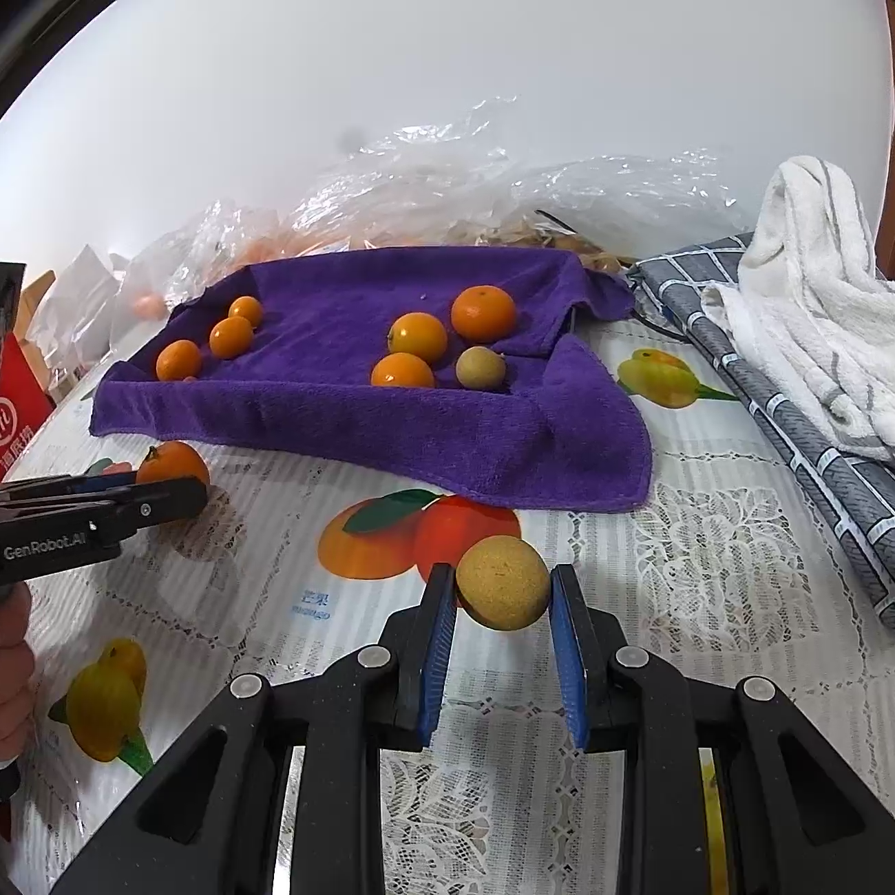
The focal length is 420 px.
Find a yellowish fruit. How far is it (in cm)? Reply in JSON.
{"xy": [503, 582], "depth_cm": 10.7}
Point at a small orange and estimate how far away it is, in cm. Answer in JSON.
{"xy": [485, 312], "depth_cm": 24.4}
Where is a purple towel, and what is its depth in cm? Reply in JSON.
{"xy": [561, 439], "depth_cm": 16.6}
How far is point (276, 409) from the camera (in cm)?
18.7
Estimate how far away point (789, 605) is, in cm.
13.4
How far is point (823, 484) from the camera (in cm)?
15.8
